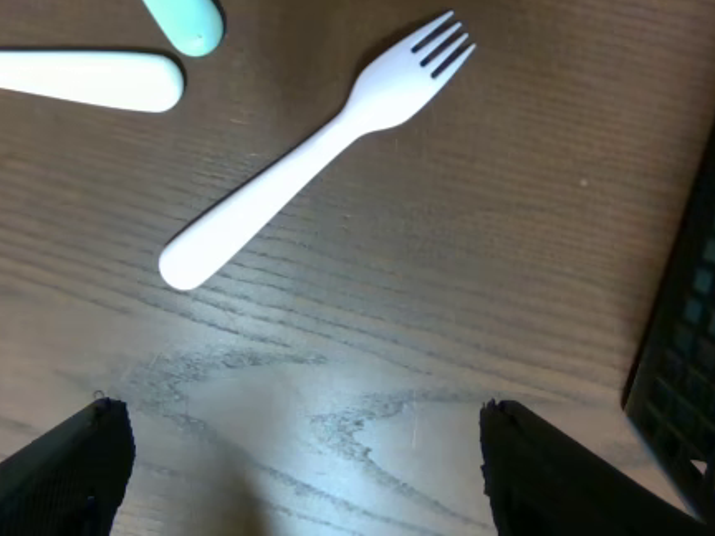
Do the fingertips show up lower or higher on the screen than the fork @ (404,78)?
In the picture, the fingertips appear lower than the fork @ (404,78).
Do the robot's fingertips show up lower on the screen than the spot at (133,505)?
No.
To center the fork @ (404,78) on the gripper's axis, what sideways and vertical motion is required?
4.1 centimeters right and 3.7 centimeters up, then it's aligned.
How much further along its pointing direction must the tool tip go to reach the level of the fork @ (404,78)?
14.3 centimeters from the fingertips.
